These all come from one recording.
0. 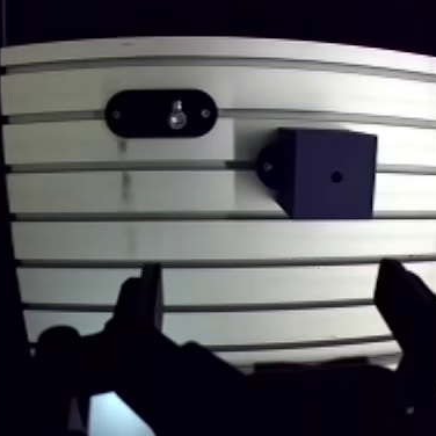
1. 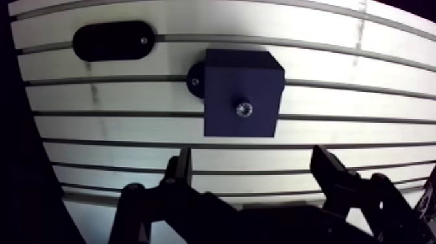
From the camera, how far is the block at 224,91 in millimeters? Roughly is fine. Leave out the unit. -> 229
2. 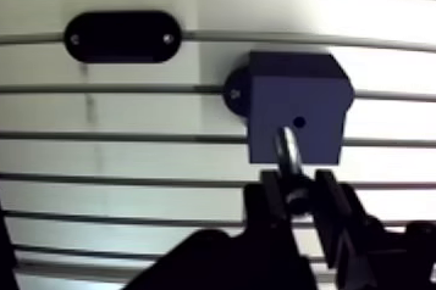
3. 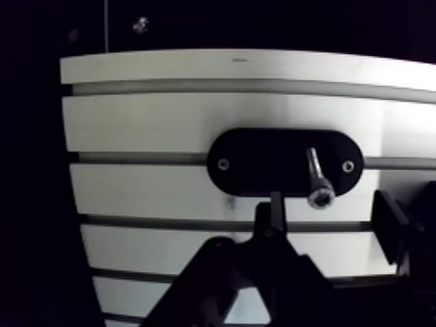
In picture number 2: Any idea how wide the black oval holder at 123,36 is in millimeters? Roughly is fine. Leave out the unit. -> 45
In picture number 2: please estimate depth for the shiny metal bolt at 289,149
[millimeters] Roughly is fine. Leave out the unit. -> 194
